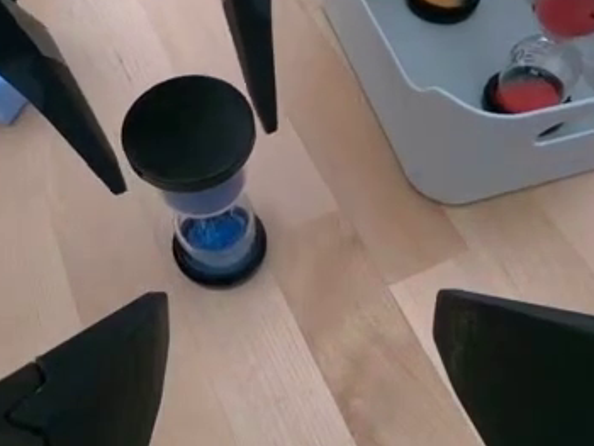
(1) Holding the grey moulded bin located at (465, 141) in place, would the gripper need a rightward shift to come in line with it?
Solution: yes
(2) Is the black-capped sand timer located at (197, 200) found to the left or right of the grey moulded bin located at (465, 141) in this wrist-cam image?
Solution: left
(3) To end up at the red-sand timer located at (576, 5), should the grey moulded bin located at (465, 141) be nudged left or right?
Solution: right
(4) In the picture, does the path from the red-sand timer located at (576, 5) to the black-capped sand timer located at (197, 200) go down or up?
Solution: down
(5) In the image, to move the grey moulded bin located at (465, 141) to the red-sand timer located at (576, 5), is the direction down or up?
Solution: up
